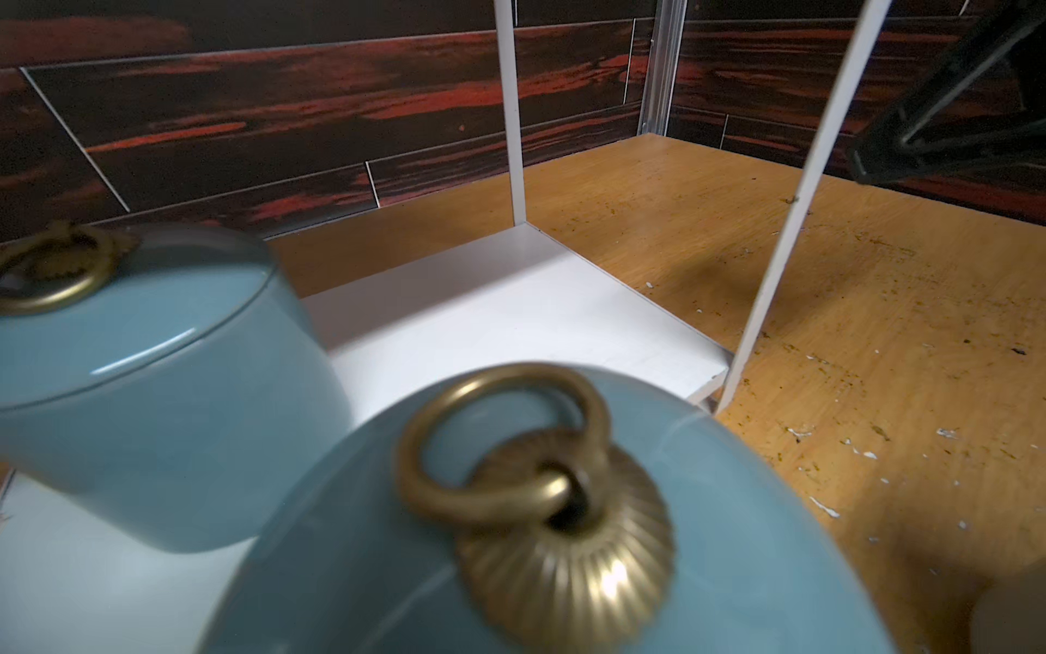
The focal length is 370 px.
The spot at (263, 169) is five centimetres above the table.
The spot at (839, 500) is zero centimetres above the table.
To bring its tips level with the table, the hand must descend seven centimetres.
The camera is seventeen centimetres above the table.
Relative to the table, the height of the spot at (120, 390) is eleven centimetres.
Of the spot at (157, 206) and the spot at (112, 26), the spot at (157, 206) is lower.
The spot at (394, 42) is fourteen centimetres above the table.
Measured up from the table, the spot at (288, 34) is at fifteen centimetres.
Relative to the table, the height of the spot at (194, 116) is ten centimetres.
